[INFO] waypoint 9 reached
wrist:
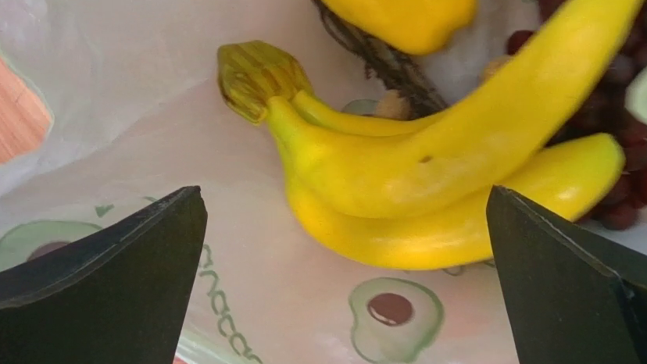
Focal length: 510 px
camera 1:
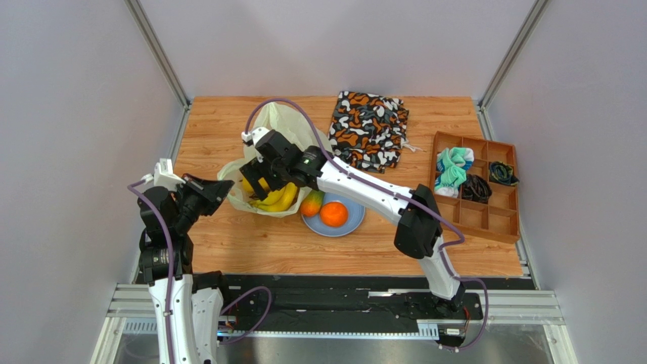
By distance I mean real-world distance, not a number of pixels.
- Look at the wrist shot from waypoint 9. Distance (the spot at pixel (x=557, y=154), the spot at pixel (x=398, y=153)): 2.4 inches
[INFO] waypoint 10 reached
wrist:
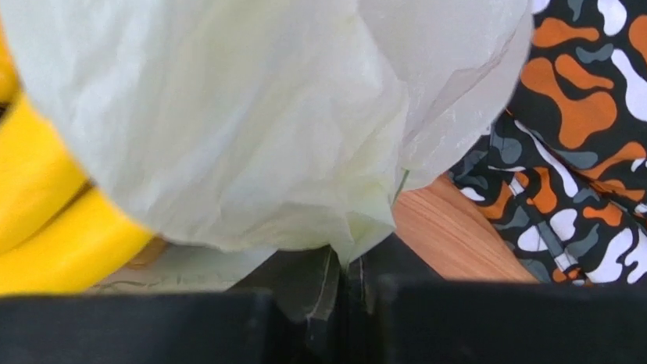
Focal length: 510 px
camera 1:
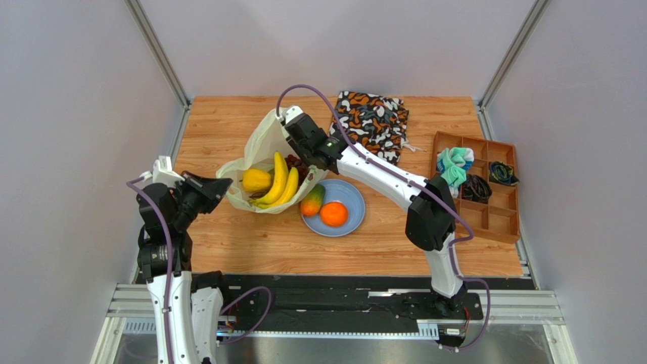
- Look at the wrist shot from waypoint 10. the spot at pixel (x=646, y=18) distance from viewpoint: 11.8 inches
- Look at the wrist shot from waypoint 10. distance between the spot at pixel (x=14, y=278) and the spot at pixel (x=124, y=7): 5.0 inches
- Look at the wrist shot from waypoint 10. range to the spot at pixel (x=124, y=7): 4.2 inches
